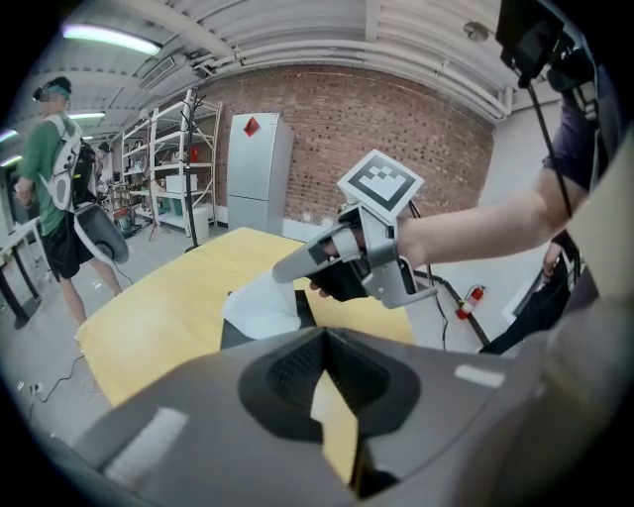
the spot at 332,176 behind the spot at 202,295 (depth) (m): 1.465
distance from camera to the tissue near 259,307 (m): 0.162
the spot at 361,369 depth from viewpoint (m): 0.071
